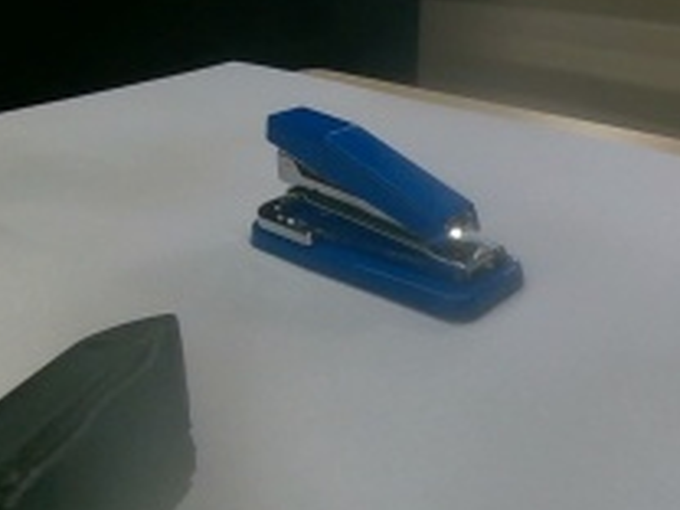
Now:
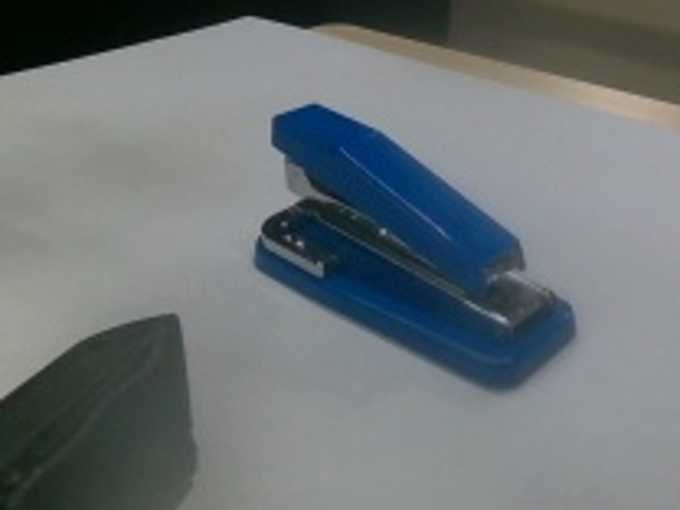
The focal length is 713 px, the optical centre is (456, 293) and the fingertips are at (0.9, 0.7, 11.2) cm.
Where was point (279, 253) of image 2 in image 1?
[272, 230]
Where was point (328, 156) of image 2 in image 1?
[315, 144]
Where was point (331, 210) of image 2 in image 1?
[318, 194]
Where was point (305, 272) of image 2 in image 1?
[295, 243]
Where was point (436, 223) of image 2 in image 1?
[405, 191]
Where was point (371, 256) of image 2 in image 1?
[351, 225]
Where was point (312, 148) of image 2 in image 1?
[301, 139]
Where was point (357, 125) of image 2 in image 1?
[339, 121]
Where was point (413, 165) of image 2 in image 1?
[387, 149]
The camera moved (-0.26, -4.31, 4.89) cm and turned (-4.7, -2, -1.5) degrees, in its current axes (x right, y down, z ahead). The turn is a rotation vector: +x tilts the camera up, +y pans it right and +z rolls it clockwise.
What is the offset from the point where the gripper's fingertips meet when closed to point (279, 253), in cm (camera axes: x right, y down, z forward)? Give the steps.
Same point in image 1: (272, 230)
Lens distortion: small
Corrected for the turn = (272, 230) rotated by (4.7, 2, 1.5) degrees = (299, 167)
Shift in y = 167 - 253 = -86 px
Pixels from centre = 167 - 293 = -126 px
Depth = (focal length * move down - pixels from centre * move ahead) / shift = (713 * (-4.31) - (-126) * 4.89) / (-86) = (-3073.03 - (-616.14)) / (-86) = -2456.89 / (-86) = 28.6 cm
Right of the camera = (x - centre x) * depth / focal length = (279 - 456) * 28.6 / 713 = -7.1 cm
Down from the camera = (y - centre y) * depth / focal length = (253 - 293) * 28.6 / 713 = -1.6 cm
Offset = (right, down, depth) - fingertips = (-7.1, -1.6, 28.6) - (0.9, 0.7, 11.2) = (-8.0, -2.3, 17.4) cm
Between the fingers? no
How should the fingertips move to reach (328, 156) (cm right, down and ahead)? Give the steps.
Same point in image 1: (315, 144)
Lens distortion: small
Corrected for the turn = (315, 144) rotated by (4.7, 2, 1.5) degrees = (343, 79)
Shift in y = 79 - 156 = -77 px
Pixels from centre = 79 - 293 = -214 px
Depth = (focal length * move down - pixels from centre * move ahead) / shift = (713 * (-4.31) - (-214) * 4.89) / (-77) = (-3073.03 - (-1046.46)) / (-77) = -2026.57 / (-77) = 26.3 cm
Right of the camera = (x - centre x) * depth / focal length = (328 - 456) * 26.3 / 713 = -4.7 cm
Down from the camera = (y - centre y) * depth / focal length = (156 - 293) * 26.3 / 713 = -5.1 cm
Offset = (right, down, depth) - fingertips = (-4.7, -5.1, 26.3) - (0.9, 0.7, 11.2) = (-5.6, -5.8, 15.1) cm
Between the fingers? no
